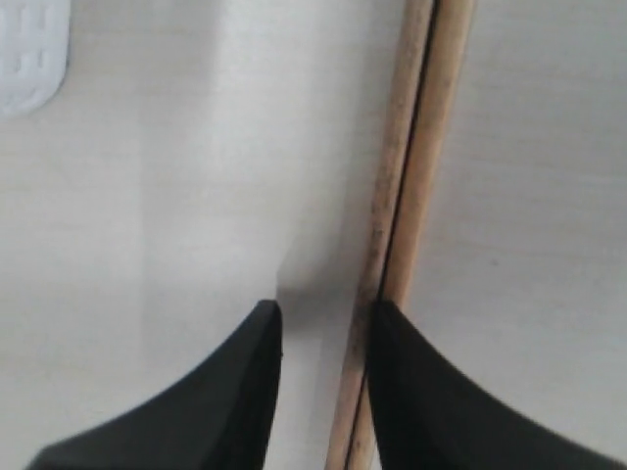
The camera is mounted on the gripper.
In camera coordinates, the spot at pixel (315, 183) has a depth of 111 millimeters.
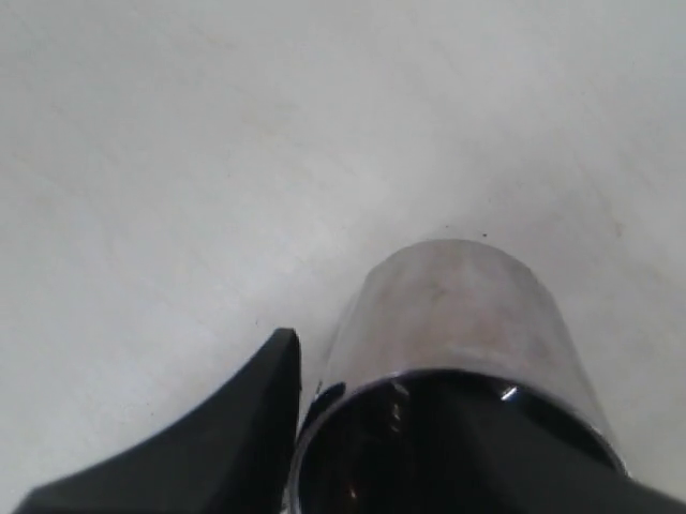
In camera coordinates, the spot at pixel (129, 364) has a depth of 180 millimeters.
